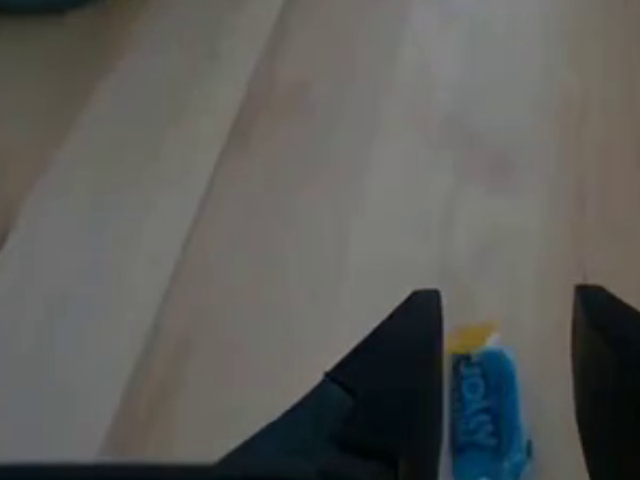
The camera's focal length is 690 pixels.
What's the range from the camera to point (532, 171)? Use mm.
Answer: 193 mm.
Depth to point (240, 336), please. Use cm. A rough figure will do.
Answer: 17 cm.
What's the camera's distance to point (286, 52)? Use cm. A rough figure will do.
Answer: 23 cm.
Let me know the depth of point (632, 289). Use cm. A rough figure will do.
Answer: 17 cm.
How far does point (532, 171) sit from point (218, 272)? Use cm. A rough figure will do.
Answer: 9 cm.
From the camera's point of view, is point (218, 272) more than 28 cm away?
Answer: No.
